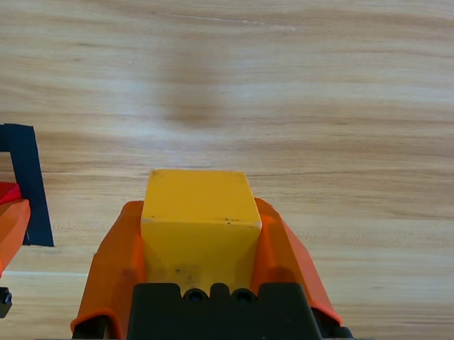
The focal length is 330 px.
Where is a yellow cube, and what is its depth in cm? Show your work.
Position in the image: (201, 221)
Edges: (141, 231), (259, 231)
Apparent size = 259 - 141 = 118 px
Physical size ≈ 4.1 cm
Distance = focal length · physical size / apparent size = 330 · 4.1 / 118 = 11.5 cm
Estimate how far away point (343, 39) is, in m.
0.201
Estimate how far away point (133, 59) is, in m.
0.206
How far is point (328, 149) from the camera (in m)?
0.234
